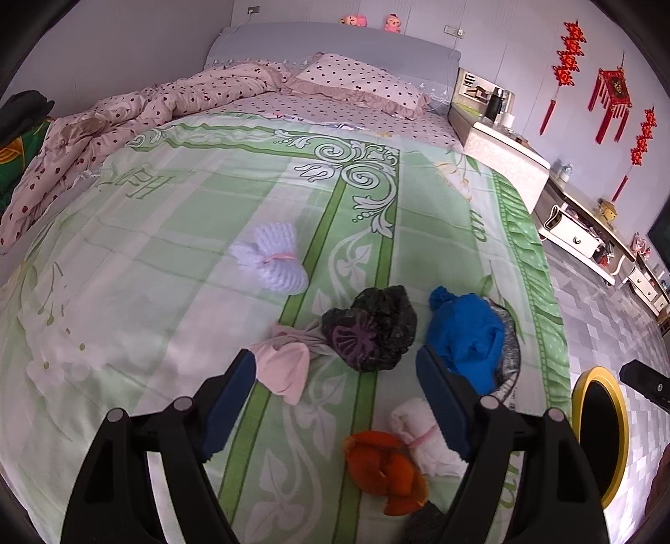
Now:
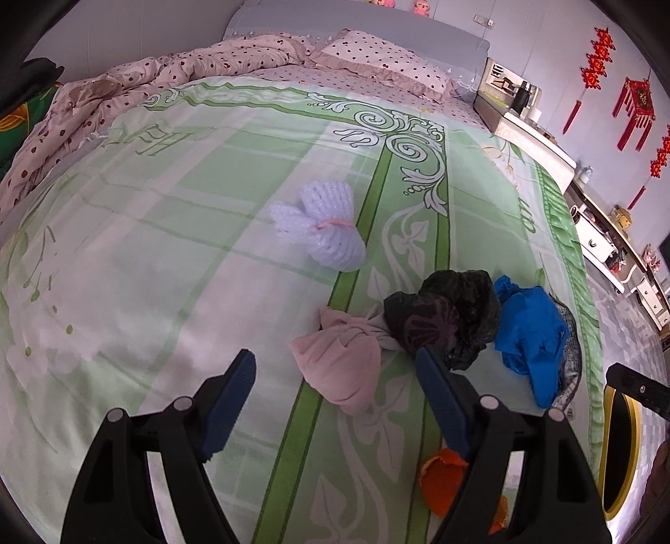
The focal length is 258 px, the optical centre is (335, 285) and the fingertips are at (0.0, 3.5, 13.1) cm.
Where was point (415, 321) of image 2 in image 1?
[339, 330]
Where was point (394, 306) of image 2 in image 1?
[327, 320]
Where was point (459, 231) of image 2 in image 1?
[402, 250]
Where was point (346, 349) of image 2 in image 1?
[277, 353]
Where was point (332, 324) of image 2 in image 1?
[276, 335]
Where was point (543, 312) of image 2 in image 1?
[473, 316]
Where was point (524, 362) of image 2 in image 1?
[453, 362]
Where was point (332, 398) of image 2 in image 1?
[274, 391]
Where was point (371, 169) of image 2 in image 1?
[325, 201]
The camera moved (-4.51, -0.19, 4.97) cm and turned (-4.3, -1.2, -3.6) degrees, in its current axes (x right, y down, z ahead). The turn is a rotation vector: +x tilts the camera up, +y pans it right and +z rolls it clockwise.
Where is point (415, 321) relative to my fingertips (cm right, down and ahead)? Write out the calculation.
In image 1: (339, 330)
Lens distortion: small
Without the rotation = (339, 330) rotated by (4.3, 1.2, 3.6) degrees = (342, 311)
Parallax in x = 342 - 415 = -73 px
Pixels from centre = 342 - 335 = 7 px
Depth = (focal length · move right - pixels from centre · move ahead) / parallax = (258 · (-4.51) - 7 · 4.97) / (-73) = (-1163.58 - 34.79) / (-73) = -1198.37 / (-73) = 16.4 cm
Right of the camera ≈ 5.3 cm
Down from the camera ≈ 2.3 cm
From the fingertips = (right, down, depth) - fingertips = (5.3, 2.3, 16.4) - (0.0, 3.5, 13.1) = (5.3, -1.2, 3.3) cm
Between the fingers? no
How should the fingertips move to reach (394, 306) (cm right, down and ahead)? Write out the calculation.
In image 1: (327, 320)
Lens distortion: small
Without the rotation = (327, 320) rotated by (4.3, 1.2, 3.6) degrees = (331, 300)
Parallax in x = 331 - 394 = -63 px
Pixels from centre = 331 - 335 = -4 px
Depth = (focal length · move right - pixels from centre · move ahead) / parallax = (258 · (-4.51) - (-4) · 4.97) / (-63) = (-1163.58 - (-19.88)) / (-63) = -1143.7 / (-63) = 18.2 cm
Right of the camera = (x - centre x) · depth / focal length = (394 - 335) · 18.2 / 258 = 4.2 cm
Down from the camera = (y - centre y) · depth / focal length = (306 - 285) · 18.2 / 258 = 1.5 cm
From the fingertips = (right, down, depth) - fingertips = (4.2, 1.5, 18.2) - (0.0, 3.5, 13.1) = (4.2, -2.0, 5.1) cm
Between the fingers? no
